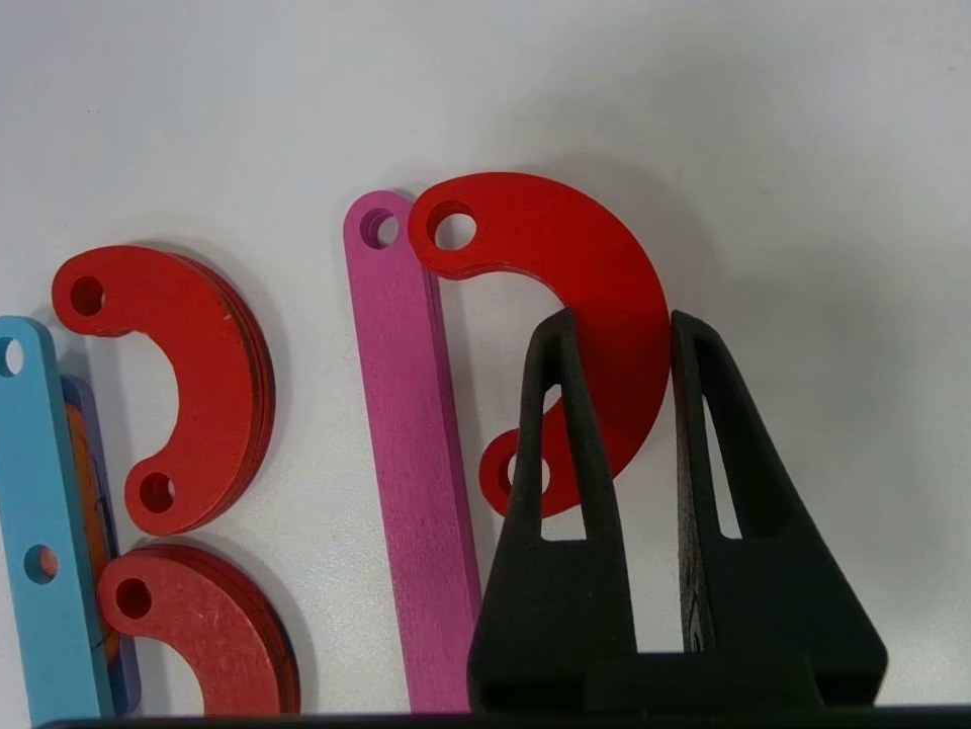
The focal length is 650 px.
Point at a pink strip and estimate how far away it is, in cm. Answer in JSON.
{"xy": [411, 434], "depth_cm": 14.1}
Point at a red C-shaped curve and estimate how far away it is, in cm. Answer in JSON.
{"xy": [588, 273], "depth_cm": 12.4}
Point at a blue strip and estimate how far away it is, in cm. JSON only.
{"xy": [35, 527], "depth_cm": 15.3}
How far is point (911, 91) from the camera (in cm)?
12.9
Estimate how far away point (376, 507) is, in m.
0.15
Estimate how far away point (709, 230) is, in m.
0.14
